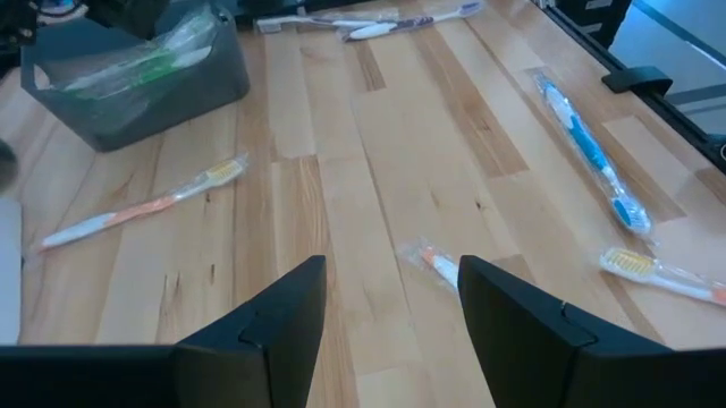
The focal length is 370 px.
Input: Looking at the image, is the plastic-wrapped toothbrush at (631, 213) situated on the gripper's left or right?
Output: right
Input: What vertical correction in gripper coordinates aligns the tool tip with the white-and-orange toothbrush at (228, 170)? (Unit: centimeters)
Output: 2.4 centimeters down
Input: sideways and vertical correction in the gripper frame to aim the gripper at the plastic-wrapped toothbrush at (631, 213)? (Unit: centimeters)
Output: 18.1 centimeters to the right and 3.8 centimeters down
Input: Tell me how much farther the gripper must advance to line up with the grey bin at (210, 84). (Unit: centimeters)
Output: 31.3 centimeters
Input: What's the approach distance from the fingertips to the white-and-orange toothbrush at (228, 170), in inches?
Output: 8.6 inches
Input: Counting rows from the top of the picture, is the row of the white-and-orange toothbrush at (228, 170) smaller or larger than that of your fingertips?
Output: smaller
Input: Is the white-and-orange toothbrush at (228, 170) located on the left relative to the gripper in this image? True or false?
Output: true
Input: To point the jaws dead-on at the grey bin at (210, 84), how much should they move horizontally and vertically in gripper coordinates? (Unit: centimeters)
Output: 17.6 centimeters to the left and 4.6 centimeters up
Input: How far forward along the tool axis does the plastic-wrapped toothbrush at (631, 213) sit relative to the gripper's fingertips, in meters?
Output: 0.149 meters
